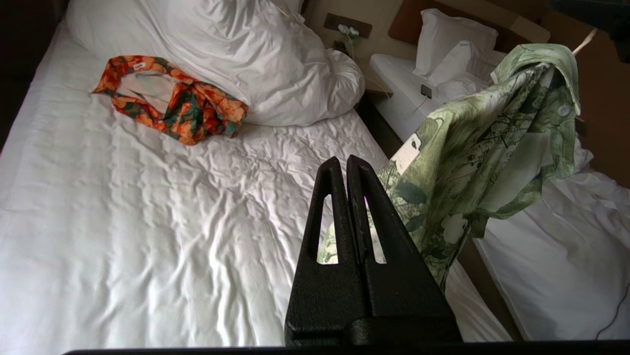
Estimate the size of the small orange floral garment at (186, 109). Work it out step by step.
Real size ≈ 44.4 cm
Edge pixels: (106, 67), (234, 134)
Apparent size = sqrt((234 - 106)^2 + (134 - 67)^2) = 144 px
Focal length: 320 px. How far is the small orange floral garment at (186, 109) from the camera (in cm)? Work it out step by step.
Depth = focal length * real size / apparent size = 320 * 44.4 / 144 = 98.7 cm
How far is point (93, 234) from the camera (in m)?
0.66
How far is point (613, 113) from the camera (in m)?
1.89
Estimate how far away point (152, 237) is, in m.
0.70
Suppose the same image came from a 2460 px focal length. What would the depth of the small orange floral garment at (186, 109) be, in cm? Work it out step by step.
Depth = focal length * real size / apparent size = 2460 * 44.4 / 144 = 758.5 cm
